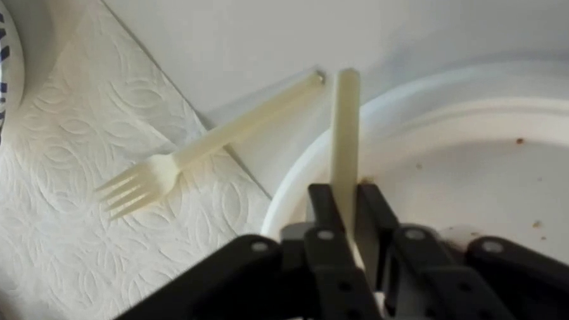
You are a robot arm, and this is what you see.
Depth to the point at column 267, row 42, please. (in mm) 224mm
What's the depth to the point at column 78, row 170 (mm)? 292mm
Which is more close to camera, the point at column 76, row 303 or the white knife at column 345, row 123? The white knife at column 345, row 123
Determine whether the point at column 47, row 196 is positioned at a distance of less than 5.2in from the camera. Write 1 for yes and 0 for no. 0
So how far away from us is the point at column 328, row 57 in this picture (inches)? 8.4in
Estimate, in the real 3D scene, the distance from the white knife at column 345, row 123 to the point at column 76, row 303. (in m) 0.258m
